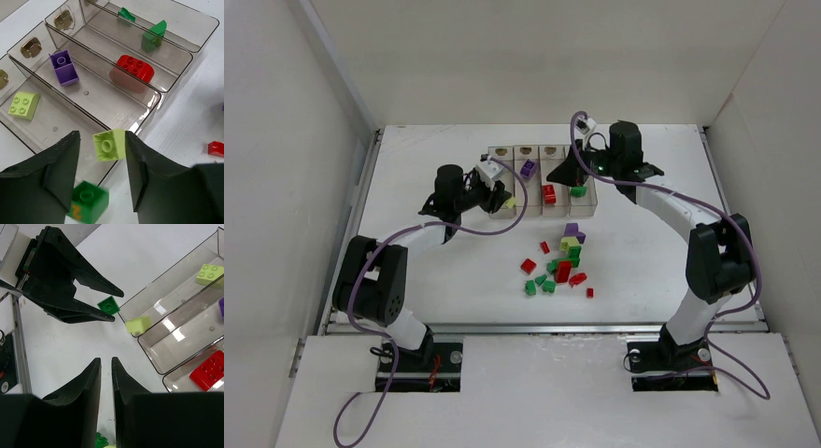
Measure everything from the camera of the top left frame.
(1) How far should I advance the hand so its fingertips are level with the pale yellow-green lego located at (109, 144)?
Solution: I'd say 1.5cm.
